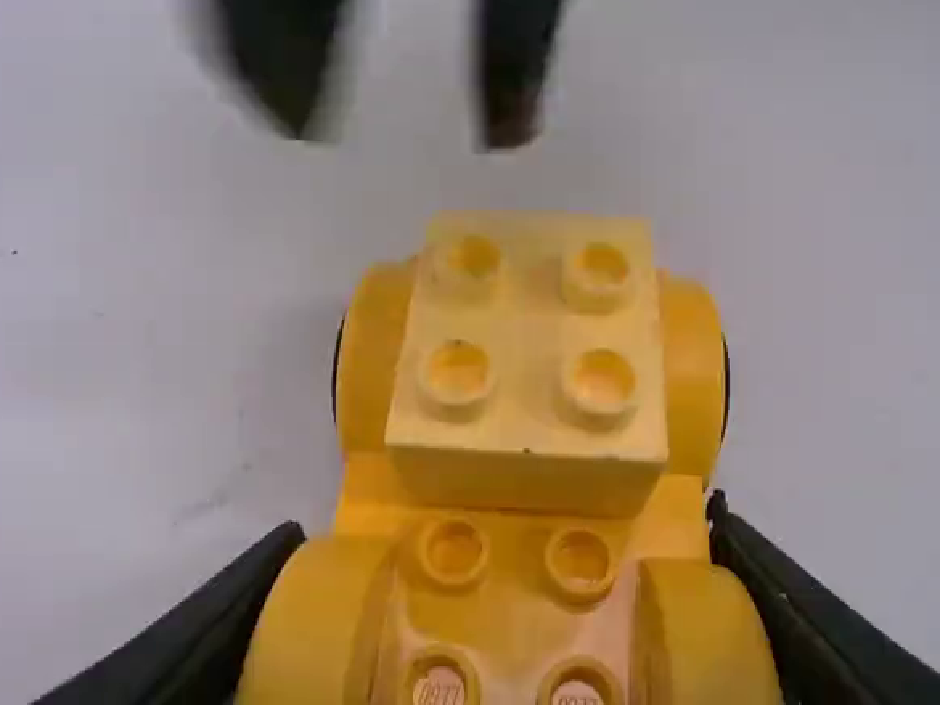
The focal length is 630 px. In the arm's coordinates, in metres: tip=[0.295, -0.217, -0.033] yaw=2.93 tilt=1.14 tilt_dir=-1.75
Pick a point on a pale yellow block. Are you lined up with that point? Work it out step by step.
Pale yellow block: pixel (529, 321)
Spot straight below the gripper: (506, 553)
Gap right in the picture ≈ 0.005 m
Gap up in the picture ≈ 0.018 m
Picture right, in the arm's axes = (cos(yaw), sin(yaw)) = (cos(2.93), sin(2.93)) = (-0.978, 0.210)
Picture up, in the arm's axes = (-sin(yaw), cos(yaw)) = (-0.210, -0.978)
Move = gap right × picture right + gap up × picture up = 0.005 × (-0.978, 0.210) + 0.018 × (-0.210, -0.978) = (-0.009, -0.017) m
New position = tip + move = (0.295, -0.217) + (-0.009, -0.017) = (0.286, -0.234) m
Distance to move = √((-0.009)² + (-0.017)²) = 0.019 m
Lined up (within 0.02 m)? 0.019 < 0.02, so yes
